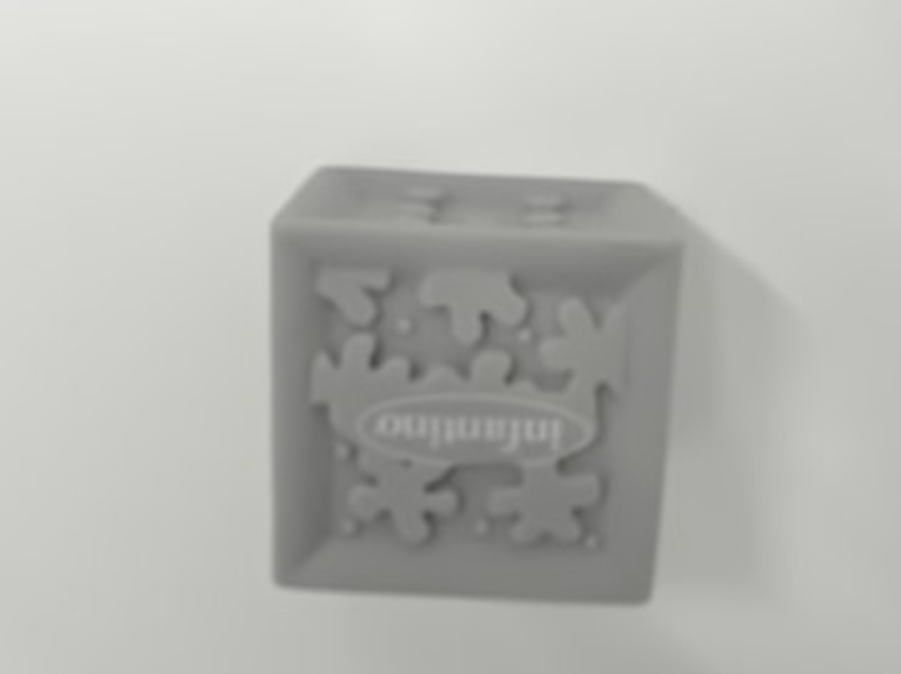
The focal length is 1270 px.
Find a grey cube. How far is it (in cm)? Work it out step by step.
Location: (476, 325)
Edges: (275, 375), (667, 396)
Size in pixels = √((667 − 275)² + (396 − 375)²) = 393 px
Actual size ≈ 5.3 cm
Distance = focal length × actual size ÷ size in pixels = 1270 × 5.3 ÷ 393 = 17.1 cm
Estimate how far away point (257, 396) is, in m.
0.224
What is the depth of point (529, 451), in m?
0.176
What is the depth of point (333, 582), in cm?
18.1
